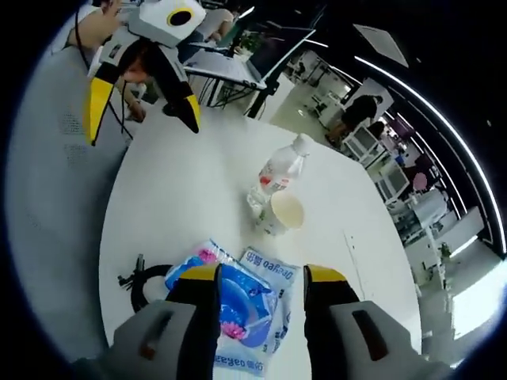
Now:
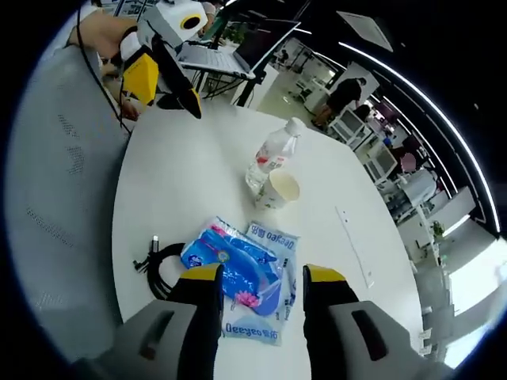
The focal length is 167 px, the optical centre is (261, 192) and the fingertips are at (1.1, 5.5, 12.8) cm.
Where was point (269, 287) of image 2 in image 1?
[258, 322]
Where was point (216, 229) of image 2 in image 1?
[207, 253]
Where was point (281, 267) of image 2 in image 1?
[276, 298]
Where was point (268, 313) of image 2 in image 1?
[255, 345]
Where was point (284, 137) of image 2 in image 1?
[291, 156]
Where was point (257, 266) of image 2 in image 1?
[248, 299]
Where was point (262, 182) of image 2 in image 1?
[264, 205]
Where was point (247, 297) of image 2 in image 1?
[233, 328]
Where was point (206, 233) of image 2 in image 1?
[192, 261]
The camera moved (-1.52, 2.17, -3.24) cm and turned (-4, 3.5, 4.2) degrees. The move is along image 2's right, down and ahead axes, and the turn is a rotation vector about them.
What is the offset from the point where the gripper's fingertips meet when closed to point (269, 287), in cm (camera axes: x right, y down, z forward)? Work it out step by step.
In image 1: (258, 322)
Lens distortion: too large to triangulate
Estimated depth ≈ 22.1 cm
Right of the camera ≈ 1.3 cm
Down from the camera ≈ 14.4 cm
From the fingertips = (right, down, depth) - fingertips = (1.3, 14.4, 22.1) - (1.1, 5.5, 12.8) = (0.2, 8.9, 9.3) cm
Between the fingers? no
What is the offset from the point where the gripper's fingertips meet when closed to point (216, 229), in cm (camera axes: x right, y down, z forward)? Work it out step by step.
In image 1: (207, 253)
Lens distortion: too large to triangulate
Estimated depth ≈ 26.4 cm
Right of the camera ≈ -7.4 cm
Down from the camera ≈ 6.1 cm
From the fingertips = (right, down, depth) - fingertips = (-7.4, 6.1, 26.4) - (1.1, 5.5, 12.8) = (-8.5, 0.6, 13.6) cm
Between the fingers? no
